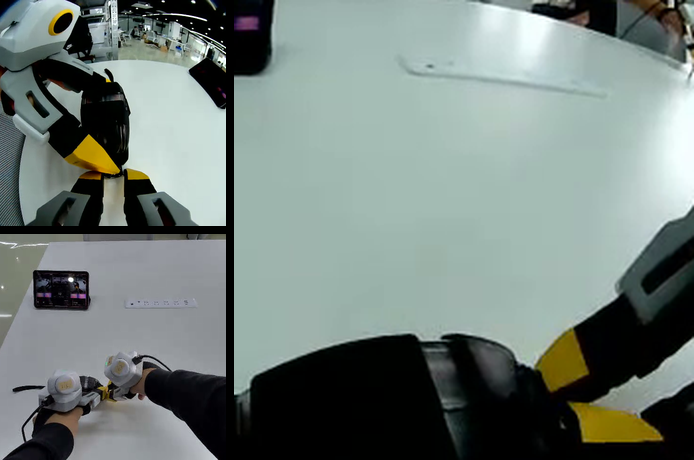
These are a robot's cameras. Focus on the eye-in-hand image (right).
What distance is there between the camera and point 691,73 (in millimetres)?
1198

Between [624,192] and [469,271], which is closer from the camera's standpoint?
[469,271]

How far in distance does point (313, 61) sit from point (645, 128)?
16.73 inches

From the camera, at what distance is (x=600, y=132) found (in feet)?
1.47

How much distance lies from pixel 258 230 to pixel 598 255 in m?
0.21

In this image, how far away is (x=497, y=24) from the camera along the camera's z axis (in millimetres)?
806

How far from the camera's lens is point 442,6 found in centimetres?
83.4

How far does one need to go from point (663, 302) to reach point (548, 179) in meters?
0.22

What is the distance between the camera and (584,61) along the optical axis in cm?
74.1

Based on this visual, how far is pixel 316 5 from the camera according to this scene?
2.088 ft

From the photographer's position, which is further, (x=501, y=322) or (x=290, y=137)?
(x=290, y=137)

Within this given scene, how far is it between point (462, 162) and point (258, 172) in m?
0.15

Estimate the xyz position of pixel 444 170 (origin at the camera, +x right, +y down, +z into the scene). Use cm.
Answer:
(-1.4, -4.3, 30.0)

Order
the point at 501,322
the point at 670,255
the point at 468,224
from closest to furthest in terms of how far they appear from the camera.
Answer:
the point at 670,255 → the point at 501,322 → the point at 468,224

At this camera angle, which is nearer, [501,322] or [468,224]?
[501,322]

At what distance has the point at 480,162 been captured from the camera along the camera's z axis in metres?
0.32

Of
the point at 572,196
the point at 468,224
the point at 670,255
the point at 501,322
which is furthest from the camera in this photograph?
the point at 572,196

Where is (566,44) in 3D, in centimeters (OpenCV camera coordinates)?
(23.6, -40.4, 84.1)

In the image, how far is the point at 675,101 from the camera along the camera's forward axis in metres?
0.73

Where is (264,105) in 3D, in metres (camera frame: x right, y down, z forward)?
(-0.166, -0.106, 0.313)

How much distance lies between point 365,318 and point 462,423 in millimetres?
117

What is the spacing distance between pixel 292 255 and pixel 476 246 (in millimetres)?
105

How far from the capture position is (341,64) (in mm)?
423
